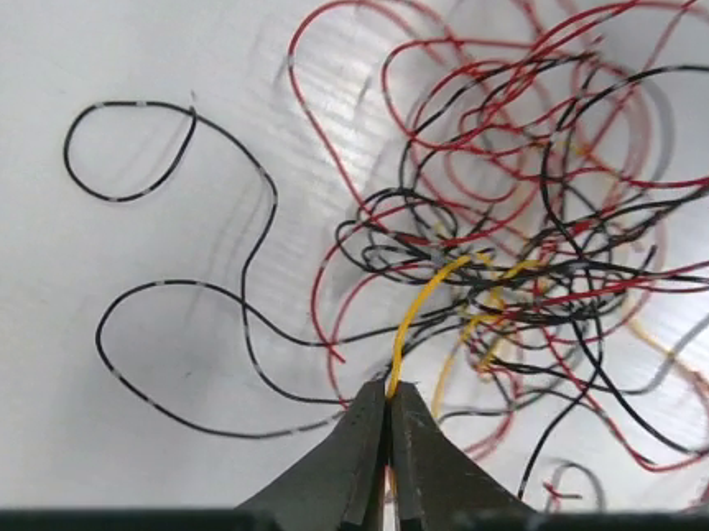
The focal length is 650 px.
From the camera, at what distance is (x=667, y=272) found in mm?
249

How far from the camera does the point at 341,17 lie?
0.224 metres

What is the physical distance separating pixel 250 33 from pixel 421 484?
0.180 m

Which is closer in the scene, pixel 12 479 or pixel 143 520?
pixel 143 520

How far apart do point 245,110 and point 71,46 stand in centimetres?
5.7

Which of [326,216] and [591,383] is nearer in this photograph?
[326,216]

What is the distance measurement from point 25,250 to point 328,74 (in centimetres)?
11.8

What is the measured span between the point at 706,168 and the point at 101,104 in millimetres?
222

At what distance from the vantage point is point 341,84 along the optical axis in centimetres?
22.7

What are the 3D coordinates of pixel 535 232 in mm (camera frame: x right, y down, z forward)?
(66, -12, 240)

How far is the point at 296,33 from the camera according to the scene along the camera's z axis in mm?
223

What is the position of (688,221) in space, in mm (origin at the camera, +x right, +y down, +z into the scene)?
(130, -18, 248)

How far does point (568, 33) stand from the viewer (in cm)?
23.0

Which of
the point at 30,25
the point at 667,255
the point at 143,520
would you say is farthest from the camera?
the point at 667,255

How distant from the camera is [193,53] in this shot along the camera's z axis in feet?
0.723

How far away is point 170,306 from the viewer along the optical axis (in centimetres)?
22.9

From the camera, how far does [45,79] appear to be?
0.216 meters

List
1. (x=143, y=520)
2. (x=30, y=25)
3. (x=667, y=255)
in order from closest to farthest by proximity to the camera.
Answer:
1. (x=143, y=520)
2. (x=30, y=25)
3. (x=667, y=255)

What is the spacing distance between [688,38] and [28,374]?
267 mm

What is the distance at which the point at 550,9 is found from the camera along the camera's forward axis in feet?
0.749

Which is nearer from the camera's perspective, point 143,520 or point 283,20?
point 143,520

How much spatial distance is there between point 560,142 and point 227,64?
0.120 metres

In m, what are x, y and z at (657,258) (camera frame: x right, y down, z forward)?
(0.118, -0.003, 0.248)
